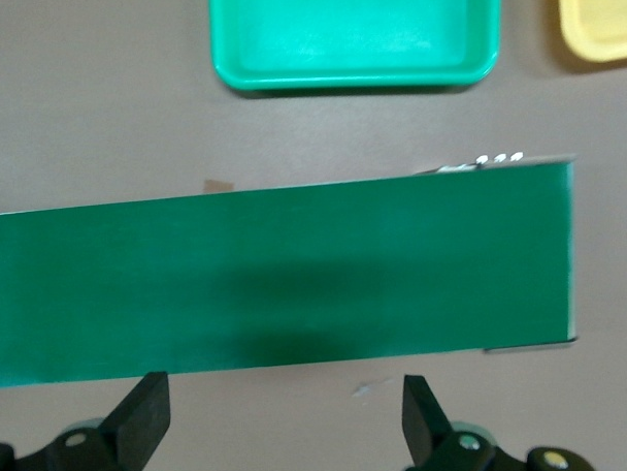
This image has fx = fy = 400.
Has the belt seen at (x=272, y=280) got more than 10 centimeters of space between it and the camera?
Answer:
yes
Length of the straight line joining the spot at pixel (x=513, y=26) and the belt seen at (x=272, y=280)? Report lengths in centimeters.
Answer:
about 31.9 centimeters
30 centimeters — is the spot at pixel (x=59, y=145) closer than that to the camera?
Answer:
no
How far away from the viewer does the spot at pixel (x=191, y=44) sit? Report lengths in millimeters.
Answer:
about 374 millimeters
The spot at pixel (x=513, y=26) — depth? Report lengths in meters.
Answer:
about 0.366 meters
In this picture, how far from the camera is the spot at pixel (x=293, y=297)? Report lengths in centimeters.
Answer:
about 32.8 centimeters
